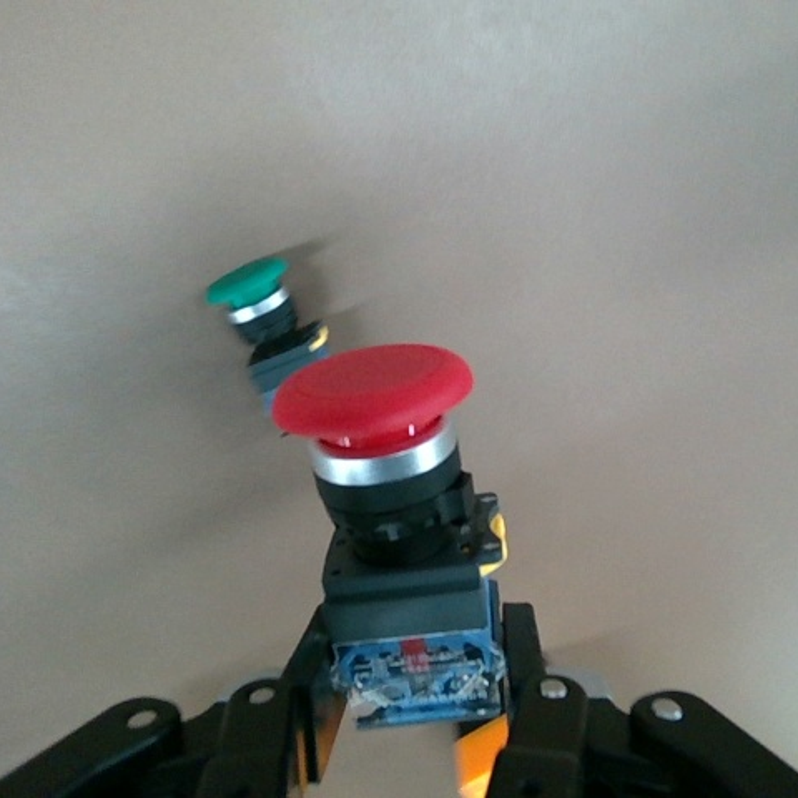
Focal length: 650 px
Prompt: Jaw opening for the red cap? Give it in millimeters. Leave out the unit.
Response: 39

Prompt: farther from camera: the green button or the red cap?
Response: green button

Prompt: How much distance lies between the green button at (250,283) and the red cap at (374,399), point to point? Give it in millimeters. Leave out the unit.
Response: 186

